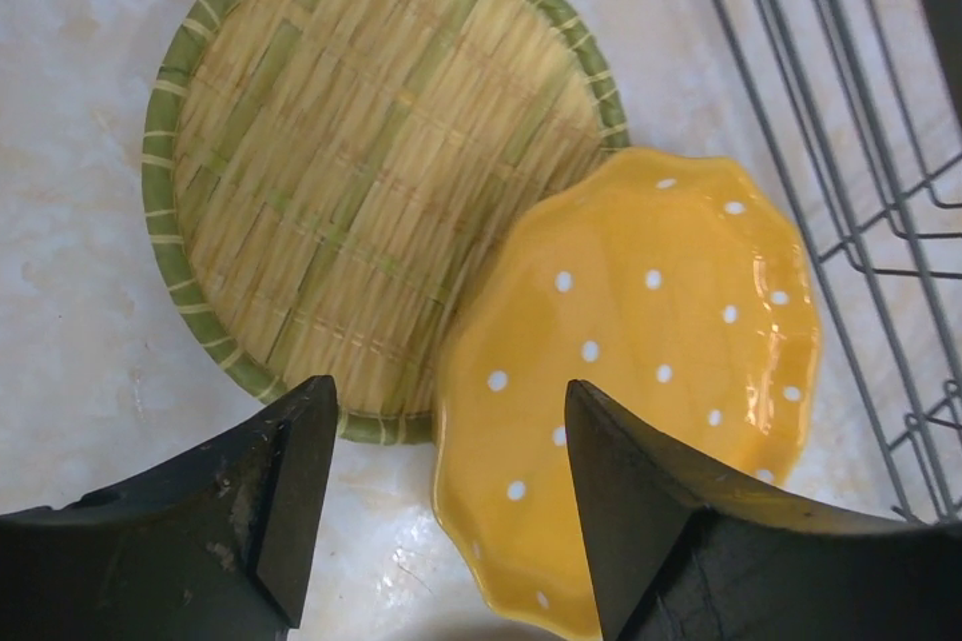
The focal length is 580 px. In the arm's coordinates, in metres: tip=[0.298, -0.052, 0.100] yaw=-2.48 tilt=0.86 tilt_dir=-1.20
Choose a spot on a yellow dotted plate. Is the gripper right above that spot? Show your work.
Yellow dotted plate: pixel (643, 297)
Where the gripper would land: (387, 363)
Error right in the picture ≈ 0.100 m
Error up in the picture ≈ 0.025 m
Picture right, in the arm's axes = (cos(yaw), sin(yaw)) = (cos(-2.48), sin(-2.48)) = (-0.789, -0.614)
Picture up, in the arm's axes = (-sin(yaw), cos(yaw)) = (0.614, -0.789)
Move = error right × picture right + error up × picture up = 0.100 × (-0.789, -0.614) + 0.025 × (0.614, -0.789) = (-0.064, -0.081) m
Goal = tip + move = (0.298, -0.052) + (-0.064, -0.081) = (0.234, -0.133) m
Length of the move = √((-0.064)² + (-0.081)²) = 0.103 m
Lined up (within 0.02 m)? 0.103 ≥ 0.02, so no
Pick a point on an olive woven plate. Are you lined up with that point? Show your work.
Olive woven plate: pixel (368, 126)
Where the gripper would land: (387, 363)
Error right in the picture ≈ -0.007 m
Error up in the picture ≈ 0.085 m
Picture right, in the arm's axes = (cos(yaw), sin(yaw)) = (cos(-2.48), sin(-2.48)) = (-0.789, -0.614)
Picture up, in the arm's axes = (-sin(yaw), cos(yaw)) = (0.614, -0.789)
Move = error right × picture right + error up × picture up = -0.007 × (-0.789, -0.614) + 0.085 × (0.614, -0.789) = (0.058, -0.063) m
Goal = tip + move = (0.298, -0.052) + (0.058, -0.063) = (0.356, -0.115) m
Length of the move = √(0.058² + (-0.063)²) = 0.086 m
Lined up (within 0.02 m)? 0.086 ≥ 0.02, so no
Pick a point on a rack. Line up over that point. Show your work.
Rack: pixel (918, 86)
Where the gripper would land: (387, 363)
Error right in the picture ≈ 0.281 m
Error up in the picture ≈ 0.133 m
Picture right, in the arm's axes = (cos(yaw), sin(yaw)) = (cos(-2.48), sin(-2.48)) = (-0.789, -0.614)
Picture up, in the arm's axes = (-sin(yaw), cos(yaw)) = (0.614, -0.789)
Move = error right × picture right + error up × picture up = 0.281 × (-0.789, -0.614) + 0.133 × (0.614, -0.789) = (-0.140, -0.277) m
Goal = tip + move = (0.298, -0.052) + (-0.140, -0.277) = (0.158, -0.329) m
Length of the move = √((-0.140)² + (-0.277)²) = 0.310 m
Lined up before the move (within 0.02 m)? 0.310 ≥ 0.02, so no
